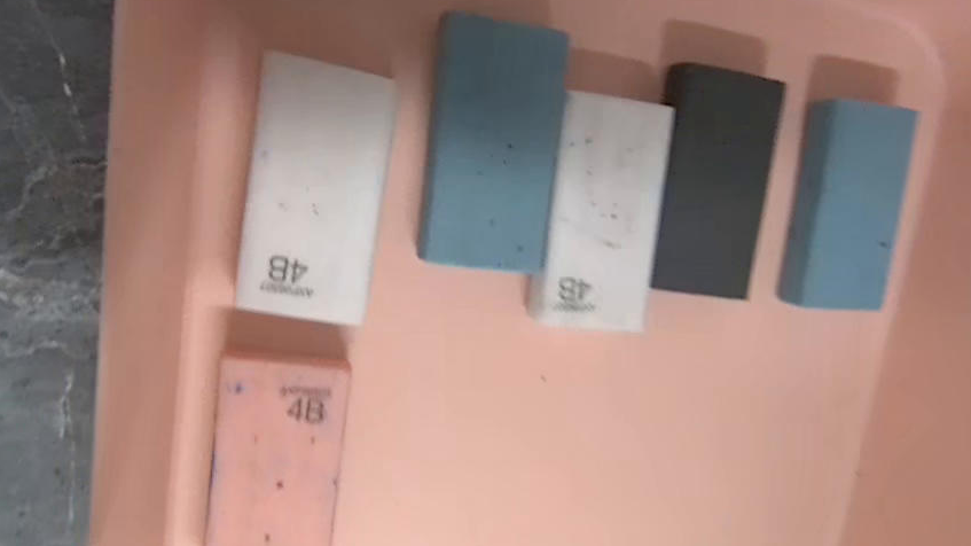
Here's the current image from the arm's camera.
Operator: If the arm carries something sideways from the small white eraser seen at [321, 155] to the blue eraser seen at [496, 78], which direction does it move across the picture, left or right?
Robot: Right
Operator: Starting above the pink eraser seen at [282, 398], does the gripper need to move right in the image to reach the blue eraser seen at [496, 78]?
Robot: Yes
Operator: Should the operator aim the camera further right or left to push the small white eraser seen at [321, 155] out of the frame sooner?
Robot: Right
